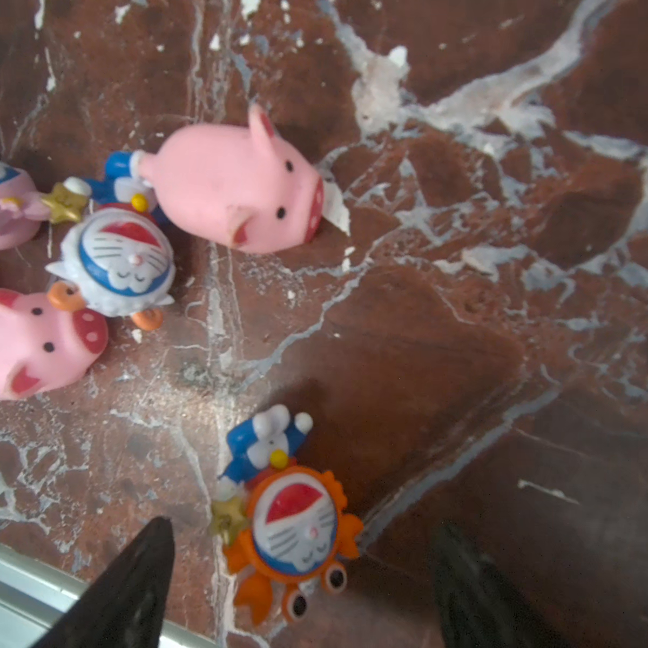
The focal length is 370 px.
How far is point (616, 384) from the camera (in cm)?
9.8
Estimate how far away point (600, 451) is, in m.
0.10
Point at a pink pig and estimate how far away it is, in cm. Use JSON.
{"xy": [240, 190], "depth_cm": 9.4}
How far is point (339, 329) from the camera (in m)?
0.11
